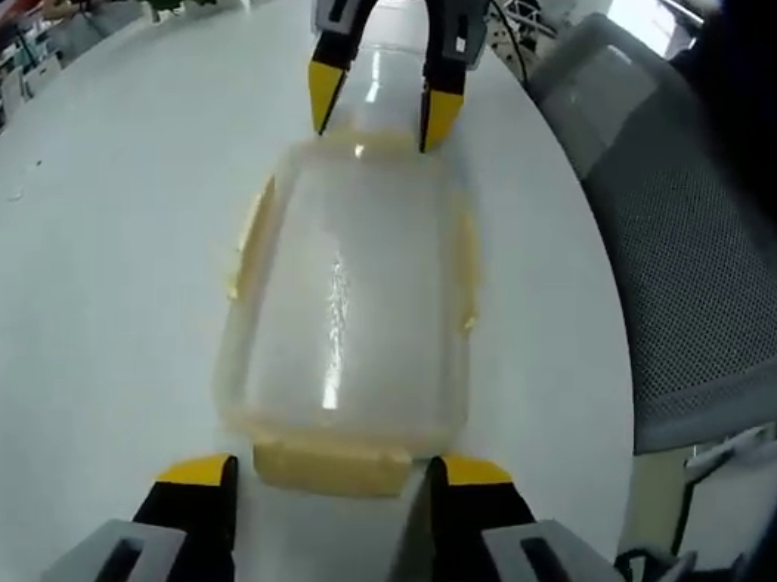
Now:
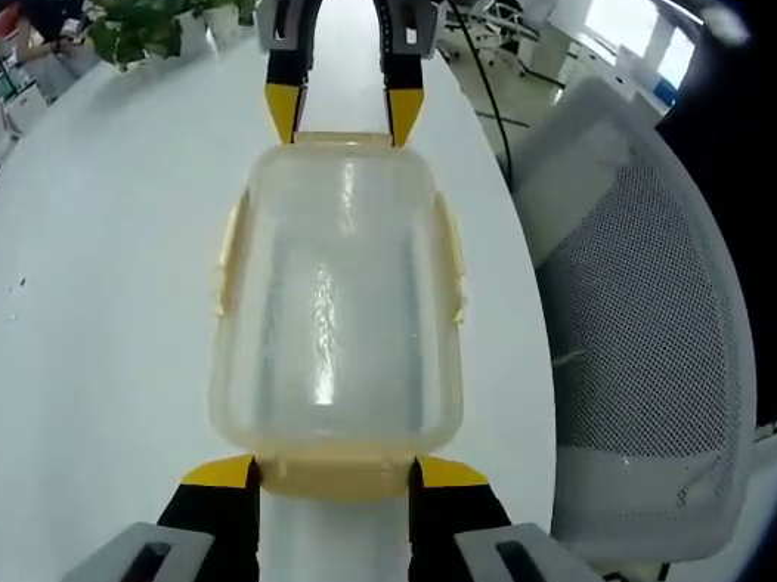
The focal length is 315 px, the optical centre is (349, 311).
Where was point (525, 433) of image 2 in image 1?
[588, 268]
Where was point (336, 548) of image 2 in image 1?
[375, 385]
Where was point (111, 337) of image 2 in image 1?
[124, 171]
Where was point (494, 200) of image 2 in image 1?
[518, 97]
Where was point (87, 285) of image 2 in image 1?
[108, 143]
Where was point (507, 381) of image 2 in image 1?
[558, 215]
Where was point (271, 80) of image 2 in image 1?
moved
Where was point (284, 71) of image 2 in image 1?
moved
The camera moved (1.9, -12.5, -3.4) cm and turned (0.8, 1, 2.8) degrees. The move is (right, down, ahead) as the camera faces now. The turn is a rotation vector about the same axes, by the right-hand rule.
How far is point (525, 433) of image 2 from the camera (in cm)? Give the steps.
Same point in image 1: (588, 268)
Lens distortion: too large to triangulate
Depth ~ 19.7 cm
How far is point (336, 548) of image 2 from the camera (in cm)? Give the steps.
Same point in image 1: (375, 385)
Lens distortion: too large to triangulate
Depth ~ 16.6 cm
